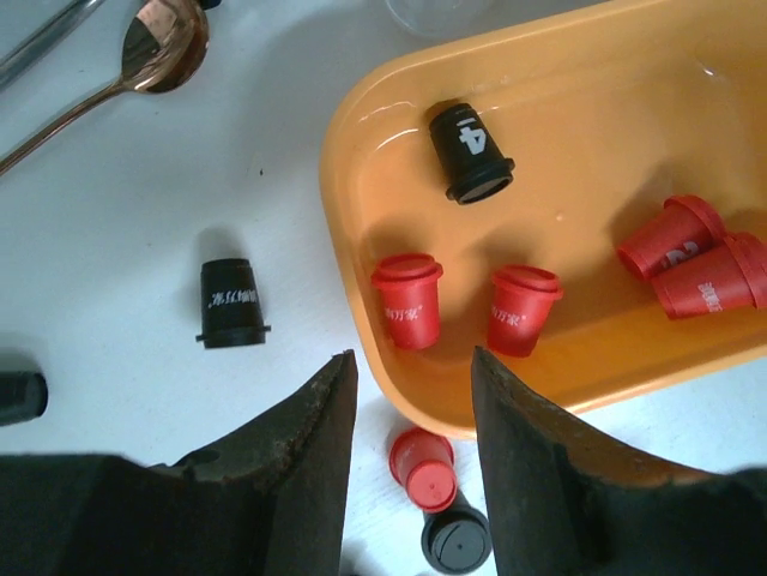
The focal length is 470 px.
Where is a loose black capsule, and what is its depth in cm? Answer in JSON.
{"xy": [231, 303], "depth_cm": 22.3}
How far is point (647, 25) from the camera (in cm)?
20.7
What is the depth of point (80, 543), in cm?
3.4
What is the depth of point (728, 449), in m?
0.28
